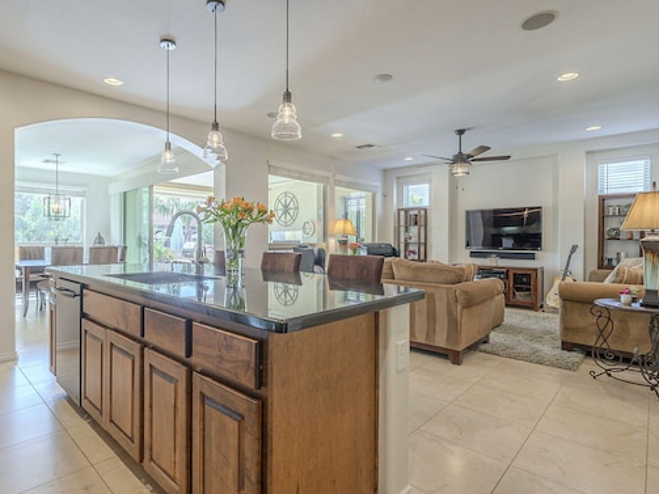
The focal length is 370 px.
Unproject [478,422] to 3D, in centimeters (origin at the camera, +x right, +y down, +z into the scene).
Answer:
(92, 110, 241)

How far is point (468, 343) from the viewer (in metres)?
3.60

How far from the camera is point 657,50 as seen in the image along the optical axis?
3306 mm

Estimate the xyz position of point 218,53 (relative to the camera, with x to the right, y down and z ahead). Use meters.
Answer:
(-0.94, -1.63, 3.05)

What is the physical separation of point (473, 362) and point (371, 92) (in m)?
2.91

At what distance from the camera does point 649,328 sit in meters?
3.40

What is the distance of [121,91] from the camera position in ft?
12.3

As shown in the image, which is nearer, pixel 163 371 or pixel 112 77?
pixel 163 371

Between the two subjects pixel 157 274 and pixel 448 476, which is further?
pixel 157 274

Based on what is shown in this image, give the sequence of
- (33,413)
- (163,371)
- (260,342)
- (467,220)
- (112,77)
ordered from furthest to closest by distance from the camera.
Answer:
(467,220) > (112,77) > (33,413) > (163,371) > (260,342)

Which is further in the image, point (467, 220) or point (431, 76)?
point (467, 220)

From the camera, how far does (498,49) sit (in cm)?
318

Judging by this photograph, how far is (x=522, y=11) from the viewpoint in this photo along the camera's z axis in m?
2.65

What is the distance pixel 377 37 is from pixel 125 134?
13.1ft

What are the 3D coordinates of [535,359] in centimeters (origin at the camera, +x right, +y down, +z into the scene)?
(189, 105, 365)

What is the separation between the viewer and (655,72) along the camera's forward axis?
375 cm

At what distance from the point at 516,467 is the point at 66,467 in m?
2.25

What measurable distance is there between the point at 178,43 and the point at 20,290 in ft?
21.8

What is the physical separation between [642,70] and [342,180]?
455 cm

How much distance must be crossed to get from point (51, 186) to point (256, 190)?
5.14m

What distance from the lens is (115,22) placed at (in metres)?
2.56

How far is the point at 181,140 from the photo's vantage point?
15.4 ft

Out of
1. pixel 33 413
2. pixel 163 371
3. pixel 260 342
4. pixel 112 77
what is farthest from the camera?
pixel 112 77
